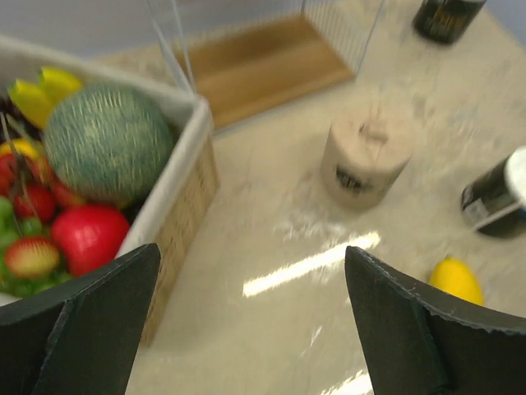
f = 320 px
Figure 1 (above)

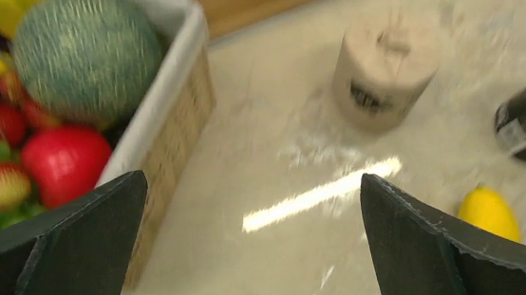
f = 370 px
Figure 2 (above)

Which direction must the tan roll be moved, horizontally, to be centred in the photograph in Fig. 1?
left
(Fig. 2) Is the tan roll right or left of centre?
right
